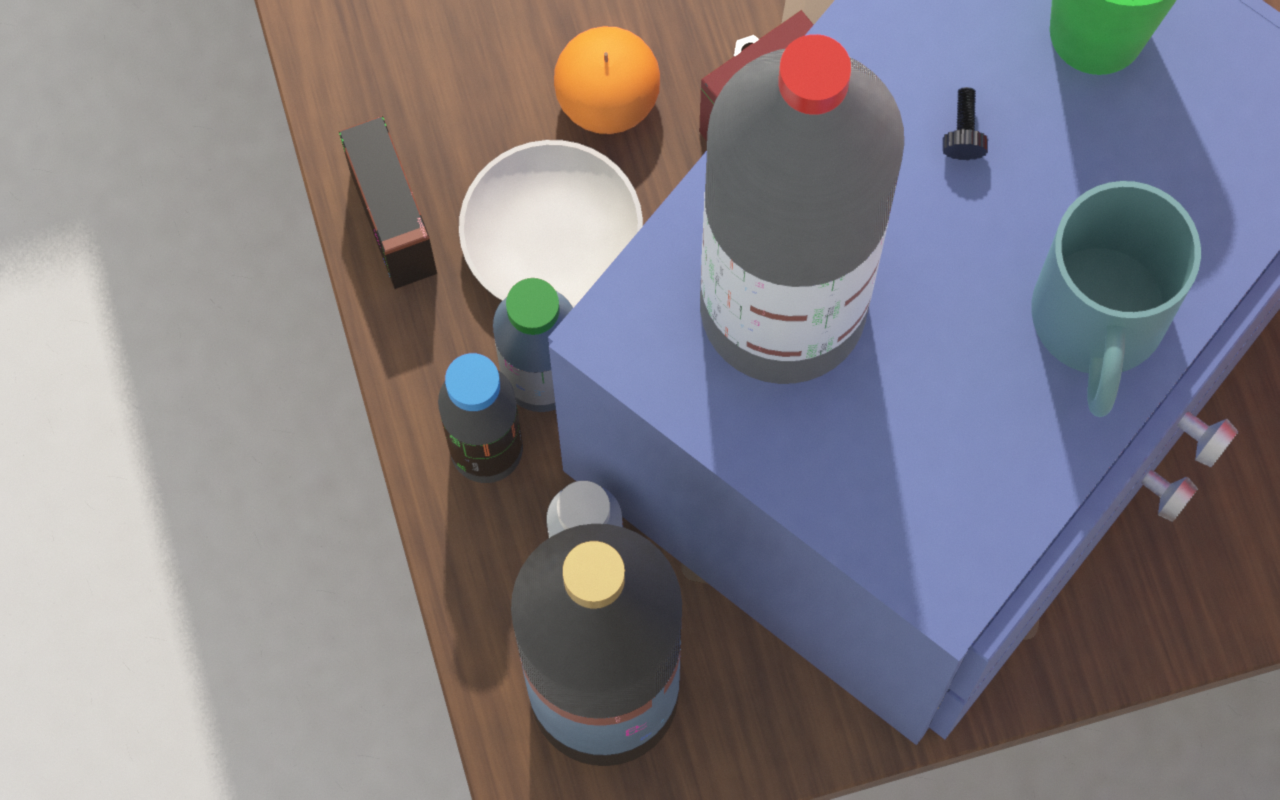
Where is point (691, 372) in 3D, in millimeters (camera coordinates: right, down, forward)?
(27, -14, 1485)

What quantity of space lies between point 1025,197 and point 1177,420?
0.14 meters

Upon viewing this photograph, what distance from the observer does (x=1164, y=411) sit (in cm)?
148.7

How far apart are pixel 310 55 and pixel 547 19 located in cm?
15.2

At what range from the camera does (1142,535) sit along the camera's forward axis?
171.2 cm

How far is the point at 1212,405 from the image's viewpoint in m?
1.74

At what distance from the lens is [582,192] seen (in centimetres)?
177.1

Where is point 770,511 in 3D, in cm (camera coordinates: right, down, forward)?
(6.7, 5.7, 146.3)

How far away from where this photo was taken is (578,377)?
1500mm

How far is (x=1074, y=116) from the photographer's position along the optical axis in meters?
1.52

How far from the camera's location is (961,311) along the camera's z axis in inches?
58.81

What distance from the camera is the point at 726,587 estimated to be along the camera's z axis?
5.506 feet

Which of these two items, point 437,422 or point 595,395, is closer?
point 595,395

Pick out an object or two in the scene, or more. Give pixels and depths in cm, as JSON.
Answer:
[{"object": "bottle", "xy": [599, 642], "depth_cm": 142.4}]

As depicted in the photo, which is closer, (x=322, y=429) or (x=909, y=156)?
(x=909, y=156)

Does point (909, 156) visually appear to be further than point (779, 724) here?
No

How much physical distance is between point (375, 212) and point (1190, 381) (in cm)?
50.3

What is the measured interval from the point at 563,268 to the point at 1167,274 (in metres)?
0.43
